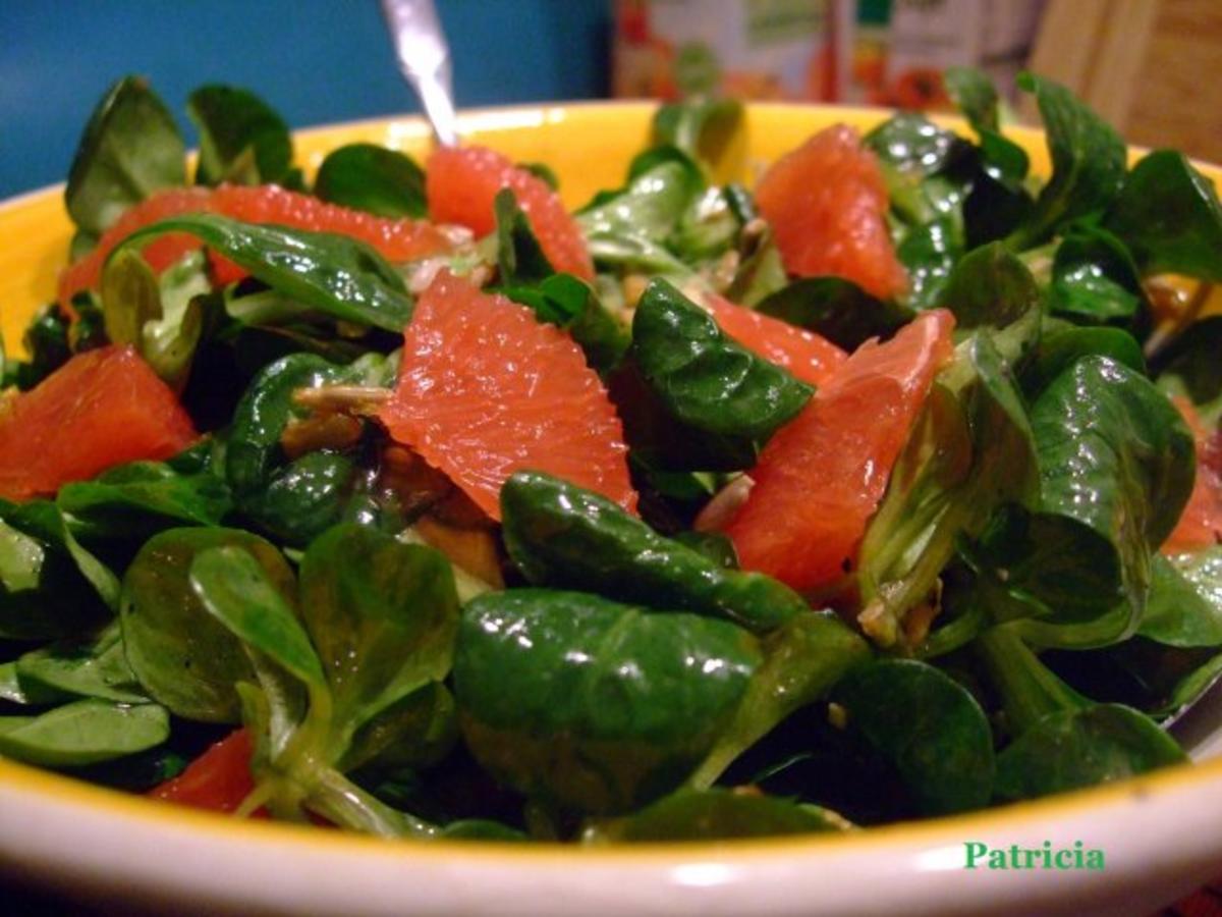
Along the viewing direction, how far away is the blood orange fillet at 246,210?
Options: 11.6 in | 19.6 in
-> 11.6 in
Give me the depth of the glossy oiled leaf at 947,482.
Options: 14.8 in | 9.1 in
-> 9.1 in
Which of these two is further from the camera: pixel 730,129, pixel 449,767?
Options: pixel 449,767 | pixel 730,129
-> pixel 730,129
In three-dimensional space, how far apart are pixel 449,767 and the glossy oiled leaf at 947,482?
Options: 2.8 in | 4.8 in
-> 2.8 in
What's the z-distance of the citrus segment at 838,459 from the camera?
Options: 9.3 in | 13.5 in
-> 9.3 in
